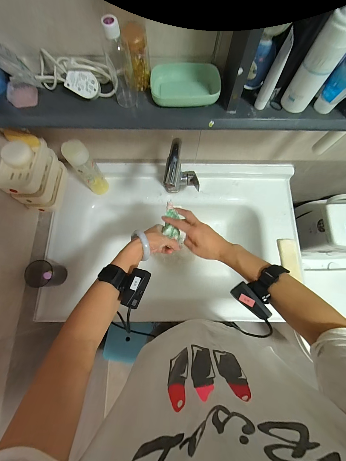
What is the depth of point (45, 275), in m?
0.53
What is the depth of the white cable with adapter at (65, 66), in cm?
36.4
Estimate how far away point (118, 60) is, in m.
0.31
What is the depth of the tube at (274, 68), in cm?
32.3
